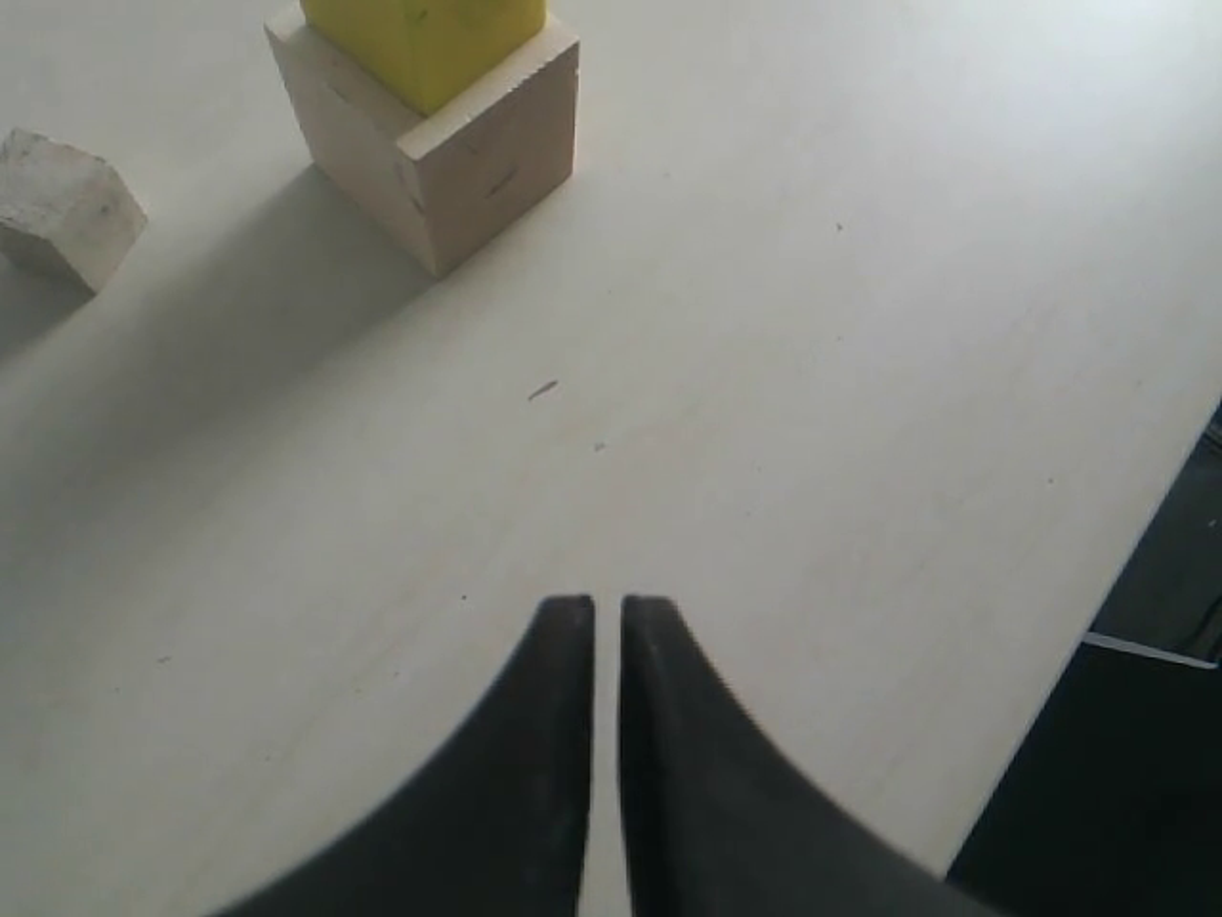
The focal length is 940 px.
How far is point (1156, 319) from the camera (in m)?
0.404
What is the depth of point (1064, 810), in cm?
46.3
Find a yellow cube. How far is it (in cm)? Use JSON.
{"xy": [426, 48], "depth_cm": 29.4}
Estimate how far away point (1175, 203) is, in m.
0.427
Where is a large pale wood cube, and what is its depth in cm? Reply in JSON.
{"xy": [447, 176], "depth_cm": 33.4}
